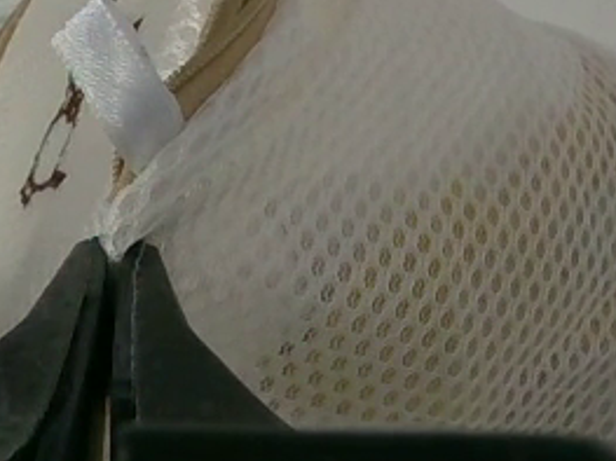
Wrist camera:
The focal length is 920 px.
| the surface at column 80, row 38 camera depth (centimeters) | 14 |
| closer: the surface at column 511, row 204 or the surface at column 251, row 366 | surface at column 251, row 366 |
| distance from camera to the surface at column 553, row 160 (centimeters) | 18 |
| camera-to-surface at column 361, row 186 distance (centimeters) | 16 |
| depth of the surface at column 298, row 171 (centimeters) | 15 |
| the surface at column 502, row 118 distance from lens (centimeters) | 18 |
